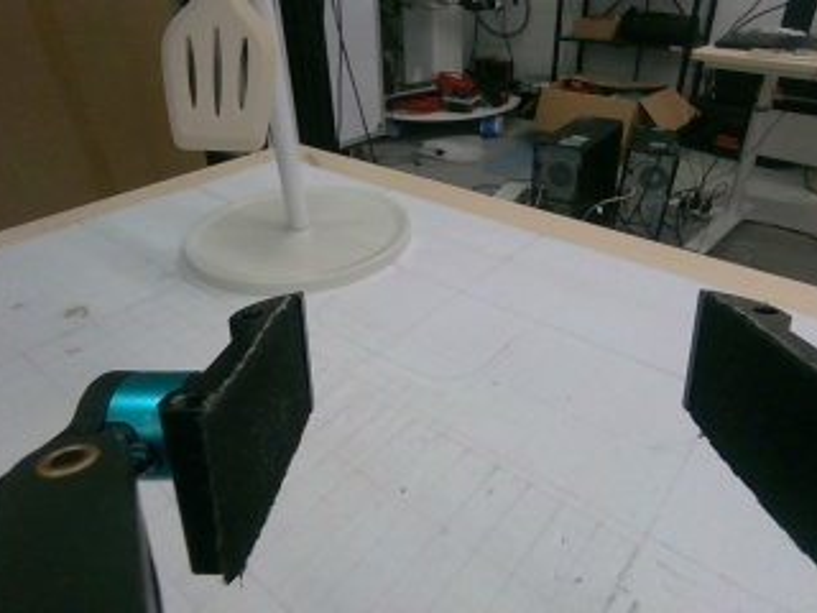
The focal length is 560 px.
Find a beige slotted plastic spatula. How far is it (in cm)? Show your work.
Position in the image: (218, 37)
Opposite edges: (164, 75), (274, 75)
Apparent size = 274 - 164 = 110 px
True size ≈ 7.2 cm
Distance from the camera = focal length · true size / apparent size = 560 · 7.2 / 110 = 36.7 cm
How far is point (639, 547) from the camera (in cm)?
25.8
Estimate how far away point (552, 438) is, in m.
0.315
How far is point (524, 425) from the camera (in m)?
0.324
